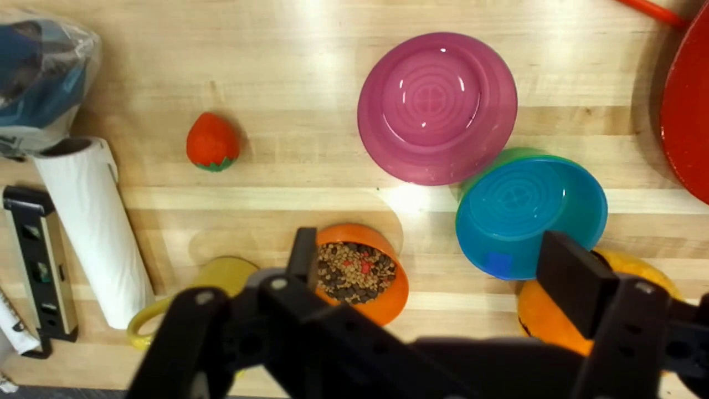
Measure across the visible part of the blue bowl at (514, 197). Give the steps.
True size ≈ 12.1 cm
Edge pixels: (459, 245), (592, 176)
Size in the image = √((592 − 459)² + (245 − 176)²) = 150 px
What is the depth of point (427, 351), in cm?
9.1
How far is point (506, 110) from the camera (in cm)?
31.6
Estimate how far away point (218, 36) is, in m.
0.337
